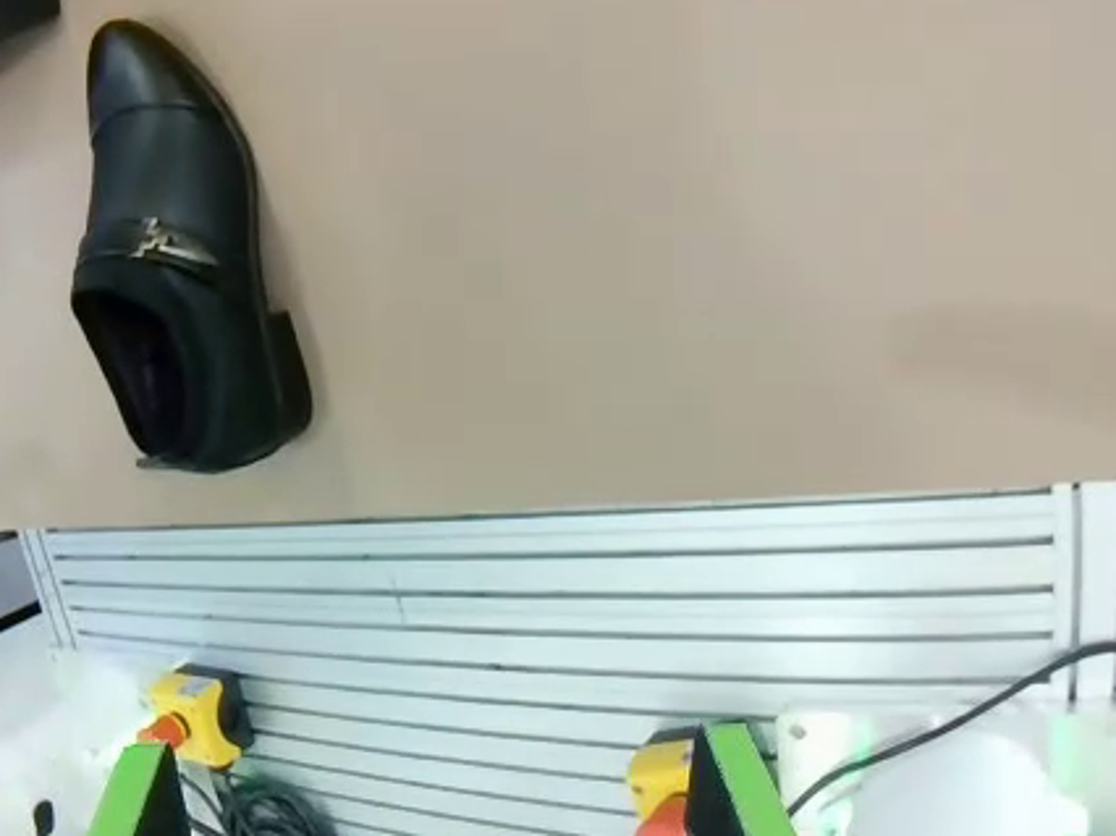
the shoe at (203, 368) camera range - 47.6 centimeters
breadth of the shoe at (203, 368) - 9.9 centimeters
